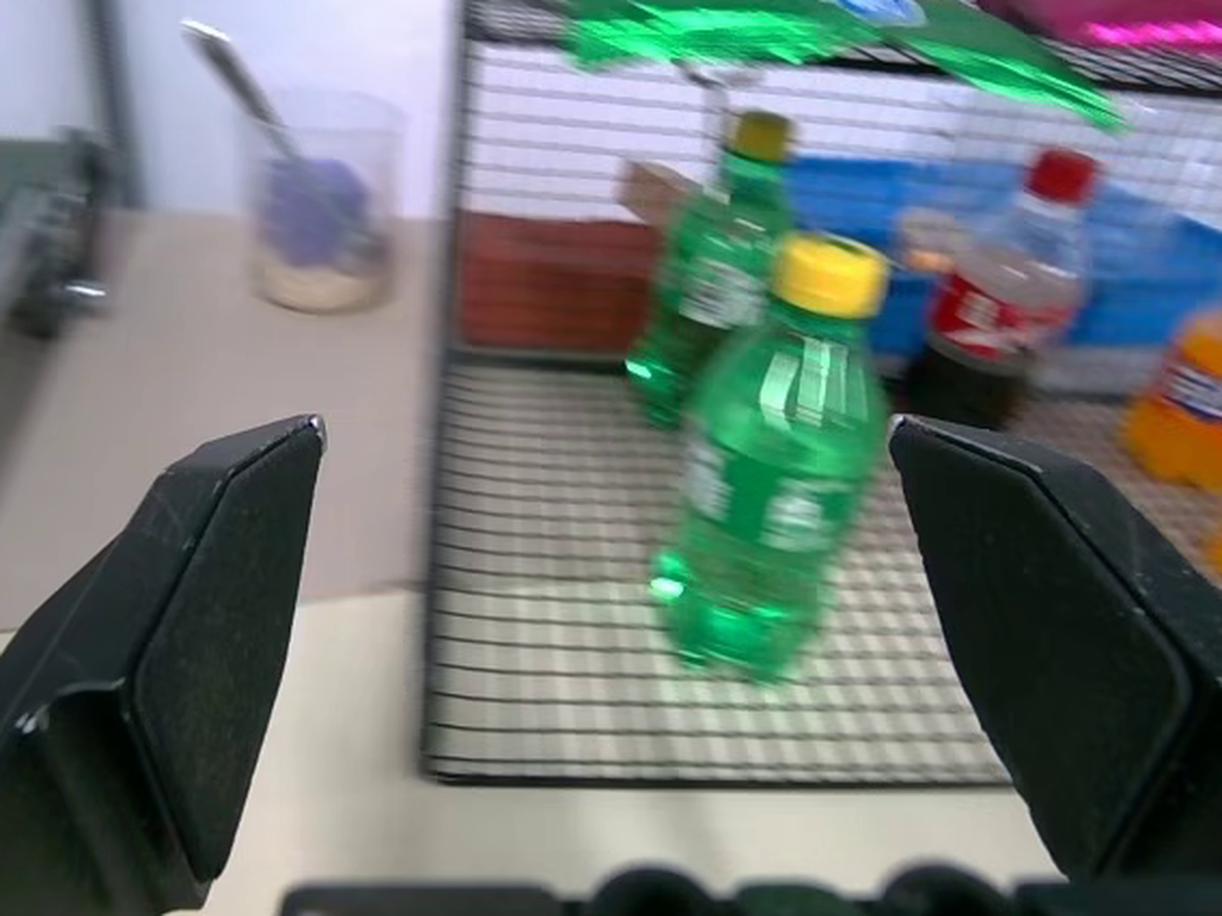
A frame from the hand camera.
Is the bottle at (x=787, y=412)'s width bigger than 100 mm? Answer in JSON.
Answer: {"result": false}
